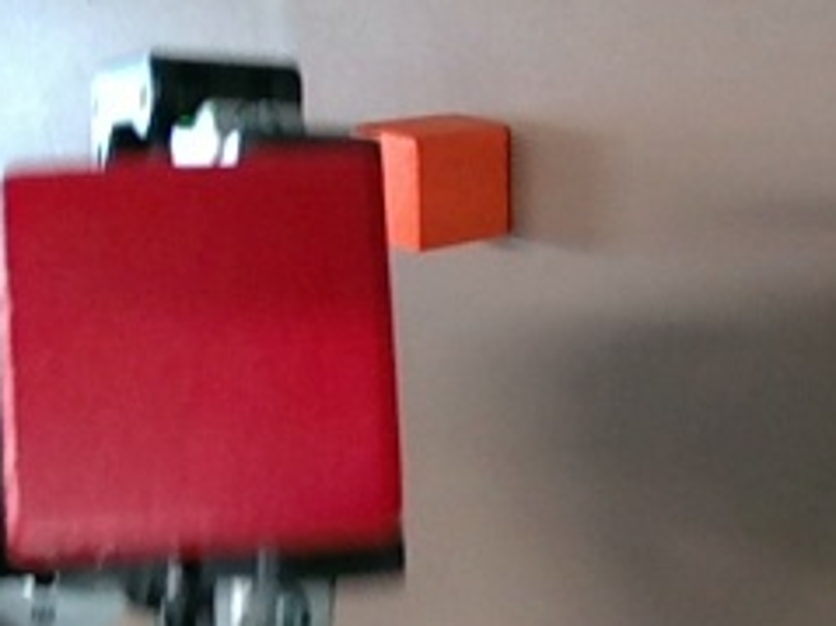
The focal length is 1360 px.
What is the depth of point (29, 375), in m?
0.192
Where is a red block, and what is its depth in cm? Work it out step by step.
Location: (197, 365)
Edge pixels: (184, 170), (207, 554)
Size in the image = √((207 - 184)² + (554 - 170)²) = 385 px
Actual size ≈ 5.6 cm
Depth = focal length · actual size / size in the image = 1360 · 5.6 / 385 = 19.8 cm
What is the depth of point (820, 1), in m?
0.438
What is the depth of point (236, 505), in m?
0.194
